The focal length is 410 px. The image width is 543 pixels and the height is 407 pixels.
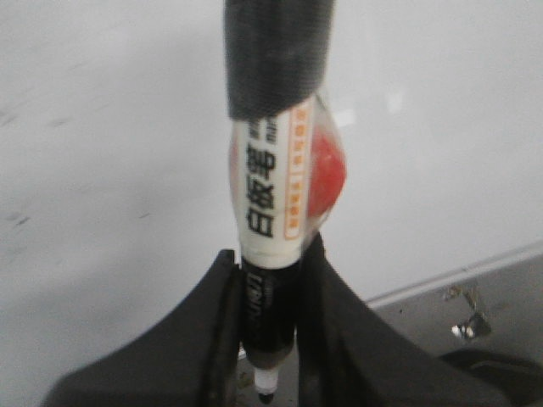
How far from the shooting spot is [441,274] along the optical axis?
329 millimetres

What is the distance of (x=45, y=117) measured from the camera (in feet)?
0.553

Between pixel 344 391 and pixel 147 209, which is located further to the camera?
pixel 147 209

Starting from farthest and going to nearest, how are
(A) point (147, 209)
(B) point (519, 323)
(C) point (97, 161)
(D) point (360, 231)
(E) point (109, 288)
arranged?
(B) point (519, 323) > (D) point (360, 231) > (E) point (109, 288) > (A) point (147, 209) > (C) point (97, 161)

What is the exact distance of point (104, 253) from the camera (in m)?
0.223

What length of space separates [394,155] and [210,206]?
0.104 meters

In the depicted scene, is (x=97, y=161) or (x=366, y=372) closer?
(x=366, y=372)

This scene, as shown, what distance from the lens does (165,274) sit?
24.6 cm

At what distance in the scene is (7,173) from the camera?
0.179 m

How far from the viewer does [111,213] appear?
208 millimetres

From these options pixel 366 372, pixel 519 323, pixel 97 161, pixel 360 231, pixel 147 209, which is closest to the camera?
pixel 366 372

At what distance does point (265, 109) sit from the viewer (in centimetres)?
7.9

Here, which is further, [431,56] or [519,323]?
[519,323]

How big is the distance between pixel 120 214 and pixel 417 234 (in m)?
0.191

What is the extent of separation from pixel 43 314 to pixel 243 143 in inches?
8.51

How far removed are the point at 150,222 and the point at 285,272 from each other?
13.5 cm

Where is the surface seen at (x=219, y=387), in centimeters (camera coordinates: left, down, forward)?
(0.9, 3.3, 6.9)

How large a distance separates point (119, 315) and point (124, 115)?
0.142 m

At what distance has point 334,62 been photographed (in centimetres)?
18.4

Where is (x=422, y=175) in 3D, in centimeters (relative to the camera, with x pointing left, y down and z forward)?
(-8.8, -0.6, 24.5)

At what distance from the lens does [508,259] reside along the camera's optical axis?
34.2 centimetres

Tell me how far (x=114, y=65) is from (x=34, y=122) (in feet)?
0.134

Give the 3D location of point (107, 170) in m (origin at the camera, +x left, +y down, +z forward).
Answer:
(0.075, -0.007, 0.191)
